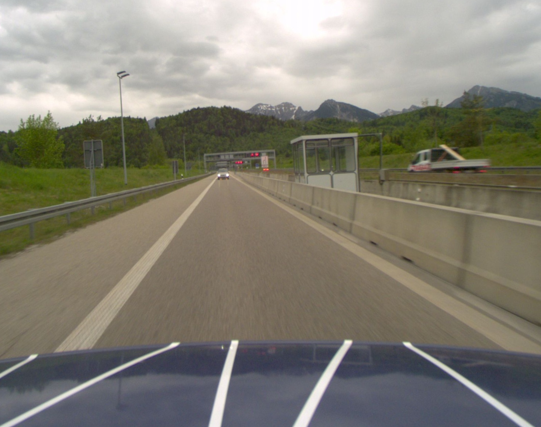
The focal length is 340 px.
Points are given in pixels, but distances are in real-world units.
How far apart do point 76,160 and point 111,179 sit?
13.5 metres

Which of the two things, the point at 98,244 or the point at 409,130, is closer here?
the point at 98,244

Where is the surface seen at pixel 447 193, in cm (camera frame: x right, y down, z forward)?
(522, -66, 1073)

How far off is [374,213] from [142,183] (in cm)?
3273

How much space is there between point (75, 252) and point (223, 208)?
778cm

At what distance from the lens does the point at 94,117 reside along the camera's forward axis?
40.7 meters

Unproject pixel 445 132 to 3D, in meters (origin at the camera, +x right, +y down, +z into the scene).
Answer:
(24.12, -11.54, 48.94)

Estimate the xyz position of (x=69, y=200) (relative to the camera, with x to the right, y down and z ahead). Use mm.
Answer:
(-11018, -660, 17287)

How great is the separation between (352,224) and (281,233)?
1.82 meters

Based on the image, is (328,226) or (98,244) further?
(328,226)

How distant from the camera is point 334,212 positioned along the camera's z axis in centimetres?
898

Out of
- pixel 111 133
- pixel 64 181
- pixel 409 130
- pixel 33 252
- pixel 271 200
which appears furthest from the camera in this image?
pixel 409 130

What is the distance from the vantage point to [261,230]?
29.9 ft

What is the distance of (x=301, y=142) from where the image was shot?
45.8ft

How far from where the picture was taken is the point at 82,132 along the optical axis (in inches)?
1546

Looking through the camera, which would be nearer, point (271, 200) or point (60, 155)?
point (271, 200)

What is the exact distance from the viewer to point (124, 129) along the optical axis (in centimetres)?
2895

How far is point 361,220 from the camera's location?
24.0 ft

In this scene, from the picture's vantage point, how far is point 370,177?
17.2m

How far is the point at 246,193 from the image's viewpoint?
21611mm

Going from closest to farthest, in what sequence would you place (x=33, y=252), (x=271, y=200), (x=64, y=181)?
1. (x=33, y=252)
2. (x=271, y=200)
3. (x=64, y=181)

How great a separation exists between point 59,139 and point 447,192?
1432 inches

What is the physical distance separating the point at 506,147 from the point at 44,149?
158ft
